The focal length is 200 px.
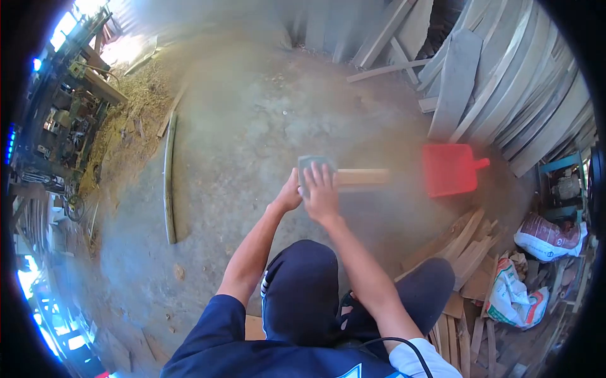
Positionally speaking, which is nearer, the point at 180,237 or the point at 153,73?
the point at 180,237

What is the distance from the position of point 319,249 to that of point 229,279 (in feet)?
0.63

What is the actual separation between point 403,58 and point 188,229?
1.38m

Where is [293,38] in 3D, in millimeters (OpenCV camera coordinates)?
(-81, -867, 839)

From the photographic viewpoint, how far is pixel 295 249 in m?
0.39

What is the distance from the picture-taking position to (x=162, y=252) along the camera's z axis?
0.69 metres

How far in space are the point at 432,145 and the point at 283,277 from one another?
860 millimetres

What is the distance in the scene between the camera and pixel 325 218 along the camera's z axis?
0.48 metres

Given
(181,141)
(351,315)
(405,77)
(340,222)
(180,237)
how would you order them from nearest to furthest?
(340,222) < (351,315) < (180,237) < (181,141) < (405,77)

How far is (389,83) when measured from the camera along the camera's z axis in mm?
874

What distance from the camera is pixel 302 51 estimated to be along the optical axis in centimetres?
86.3

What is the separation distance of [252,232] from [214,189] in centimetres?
42.0

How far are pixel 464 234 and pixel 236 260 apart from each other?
95.0 cm

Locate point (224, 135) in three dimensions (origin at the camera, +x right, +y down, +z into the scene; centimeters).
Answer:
(-36.8, -25.0, 78.1)

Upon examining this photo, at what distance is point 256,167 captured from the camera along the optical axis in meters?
0.78

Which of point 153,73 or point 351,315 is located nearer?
point 351,315

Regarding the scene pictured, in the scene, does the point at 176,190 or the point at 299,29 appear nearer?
the point at 176,190

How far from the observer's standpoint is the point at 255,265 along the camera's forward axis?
1.284 ft

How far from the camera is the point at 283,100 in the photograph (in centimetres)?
83.0

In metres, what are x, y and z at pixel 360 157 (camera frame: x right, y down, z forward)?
(0.227, -0.148, 0.803)

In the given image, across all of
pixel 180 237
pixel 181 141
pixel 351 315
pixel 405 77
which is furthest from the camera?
pixel 405 77

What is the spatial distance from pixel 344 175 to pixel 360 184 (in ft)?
0.25

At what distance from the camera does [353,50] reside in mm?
841
